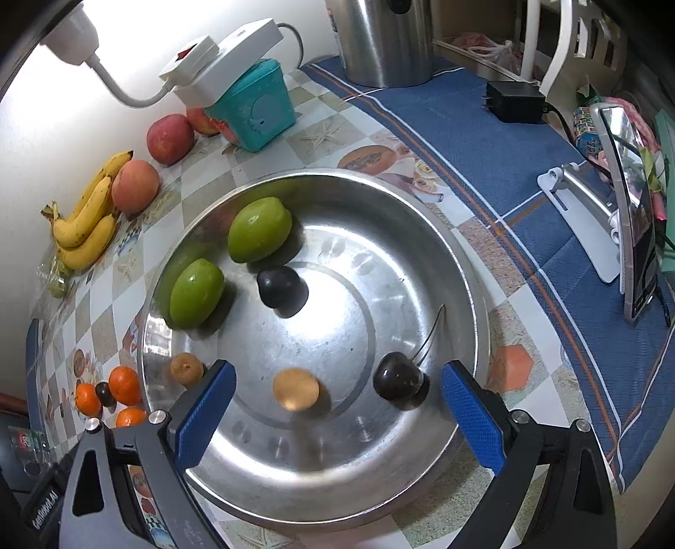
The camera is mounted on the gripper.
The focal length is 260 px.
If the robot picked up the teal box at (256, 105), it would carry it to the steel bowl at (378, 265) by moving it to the right in the frame.
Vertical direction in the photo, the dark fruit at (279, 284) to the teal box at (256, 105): up.
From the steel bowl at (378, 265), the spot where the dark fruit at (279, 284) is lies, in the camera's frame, 6.2cm to the left, 1.3cm down and 1.0cm back.
